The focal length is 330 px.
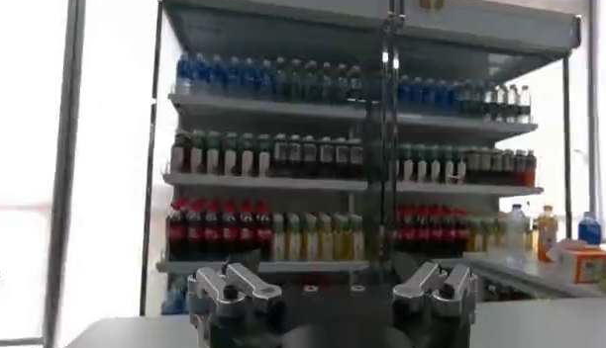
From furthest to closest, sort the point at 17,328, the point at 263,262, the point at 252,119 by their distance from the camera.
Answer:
the point at 17,328 → the point at 252,119 → the point at 263,262

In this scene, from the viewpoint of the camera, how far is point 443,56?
167.0 centimetres

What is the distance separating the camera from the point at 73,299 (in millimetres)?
1799

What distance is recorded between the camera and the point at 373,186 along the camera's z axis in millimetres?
1463

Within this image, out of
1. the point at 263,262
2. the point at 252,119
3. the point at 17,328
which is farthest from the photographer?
the point at 17,328

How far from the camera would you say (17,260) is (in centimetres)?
180.0

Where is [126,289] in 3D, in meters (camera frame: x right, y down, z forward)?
(-0.997, 0.651, 1.844)

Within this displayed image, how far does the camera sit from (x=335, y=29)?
1.453m

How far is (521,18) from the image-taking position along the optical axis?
1.541 m

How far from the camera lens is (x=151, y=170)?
49.09 inches

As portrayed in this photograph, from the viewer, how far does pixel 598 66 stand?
2.644m

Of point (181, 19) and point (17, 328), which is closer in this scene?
point (181, 19)

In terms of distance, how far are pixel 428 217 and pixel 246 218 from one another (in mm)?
867

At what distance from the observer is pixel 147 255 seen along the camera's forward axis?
1225 mm

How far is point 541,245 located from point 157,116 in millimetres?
1576

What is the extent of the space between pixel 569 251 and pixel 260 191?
1.297 metres

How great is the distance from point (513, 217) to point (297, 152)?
901 mm

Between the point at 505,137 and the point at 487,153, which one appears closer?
the point at 487,153

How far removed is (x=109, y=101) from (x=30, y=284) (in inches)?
43.18

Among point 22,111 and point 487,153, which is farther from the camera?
point 22,111

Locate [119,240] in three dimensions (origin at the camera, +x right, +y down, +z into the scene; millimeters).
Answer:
(-1042, 380, 1860)

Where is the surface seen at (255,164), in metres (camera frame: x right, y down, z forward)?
(-0.208, -0.041, 1.458)

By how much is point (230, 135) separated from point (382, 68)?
73.8cm
